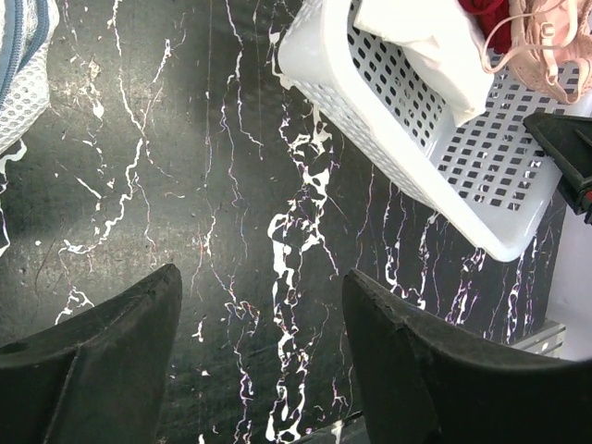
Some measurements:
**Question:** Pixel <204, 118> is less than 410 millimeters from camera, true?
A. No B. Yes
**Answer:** B. Yes

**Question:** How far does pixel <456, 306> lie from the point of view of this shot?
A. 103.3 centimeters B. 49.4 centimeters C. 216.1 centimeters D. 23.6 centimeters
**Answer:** B. 49.4 centimeters

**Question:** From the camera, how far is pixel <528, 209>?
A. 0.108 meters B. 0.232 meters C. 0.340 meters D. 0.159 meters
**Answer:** C. 0.340 meters

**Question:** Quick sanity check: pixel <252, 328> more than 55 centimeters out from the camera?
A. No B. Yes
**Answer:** A. No

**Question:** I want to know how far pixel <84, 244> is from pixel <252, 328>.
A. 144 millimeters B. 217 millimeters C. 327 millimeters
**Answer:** A. 144 millimeters

